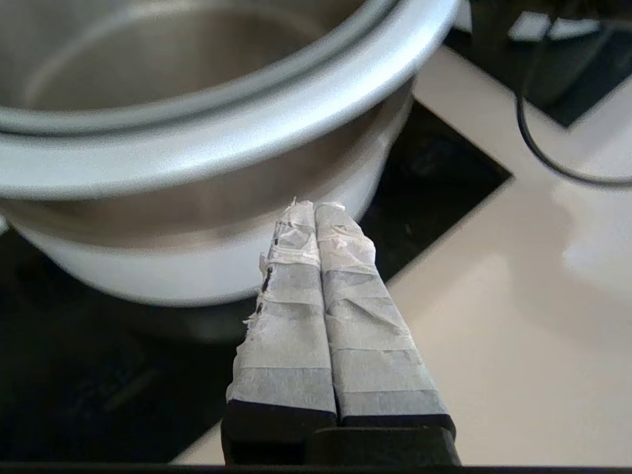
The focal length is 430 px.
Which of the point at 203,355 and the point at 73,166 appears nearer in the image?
the point at 73,166

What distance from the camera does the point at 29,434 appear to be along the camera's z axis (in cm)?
26.0

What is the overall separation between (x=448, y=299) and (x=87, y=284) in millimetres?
286

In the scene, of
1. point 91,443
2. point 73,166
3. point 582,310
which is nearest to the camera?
point 73,166

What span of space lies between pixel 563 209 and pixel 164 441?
0.39 m

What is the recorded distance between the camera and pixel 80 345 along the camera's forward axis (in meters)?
0.29

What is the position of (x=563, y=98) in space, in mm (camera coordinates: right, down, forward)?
(250, -141, 457)

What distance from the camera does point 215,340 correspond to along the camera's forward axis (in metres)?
0.30

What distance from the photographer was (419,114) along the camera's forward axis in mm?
440

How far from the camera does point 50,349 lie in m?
0.29

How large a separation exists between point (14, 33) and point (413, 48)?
0.32 metres

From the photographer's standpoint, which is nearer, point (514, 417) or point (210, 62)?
point (514, 417)

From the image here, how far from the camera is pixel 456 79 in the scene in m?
0.47

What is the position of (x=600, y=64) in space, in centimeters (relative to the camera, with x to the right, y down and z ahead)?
(30.2, -18.5, 48.3)

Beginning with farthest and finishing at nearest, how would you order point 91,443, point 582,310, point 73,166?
1. point 582,310
2. point 91,443
3. point 73,166

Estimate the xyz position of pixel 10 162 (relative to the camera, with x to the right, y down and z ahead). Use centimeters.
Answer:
(-12.6, -3.1, 16.5)

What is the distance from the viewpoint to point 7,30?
31.2 cm

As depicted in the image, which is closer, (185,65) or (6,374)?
(6,374)

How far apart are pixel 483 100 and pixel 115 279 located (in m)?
0.39

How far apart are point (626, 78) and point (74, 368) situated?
23.21 inches

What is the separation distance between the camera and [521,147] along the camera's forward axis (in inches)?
17.03

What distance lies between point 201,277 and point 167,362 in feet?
0.27

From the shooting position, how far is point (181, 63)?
404mm
